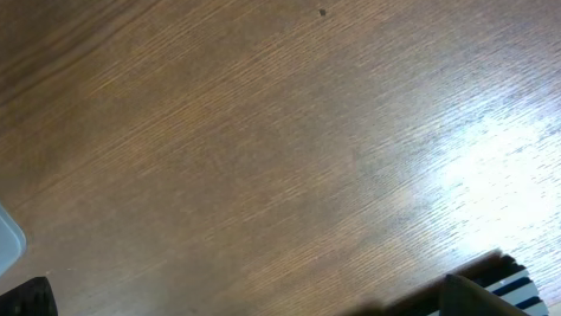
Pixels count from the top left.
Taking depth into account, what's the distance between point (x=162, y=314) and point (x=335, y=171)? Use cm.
19.8 cm

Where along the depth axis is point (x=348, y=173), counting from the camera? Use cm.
31.6 cm

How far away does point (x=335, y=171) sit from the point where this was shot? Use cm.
31.5 cm

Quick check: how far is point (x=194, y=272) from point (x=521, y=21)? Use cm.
32.0 cm

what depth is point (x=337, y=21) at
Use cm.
29.2 cm

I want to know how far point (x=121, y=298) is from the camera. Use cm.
32.8 cm

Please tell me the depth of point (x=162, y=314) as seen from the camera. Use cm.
33.3 cm

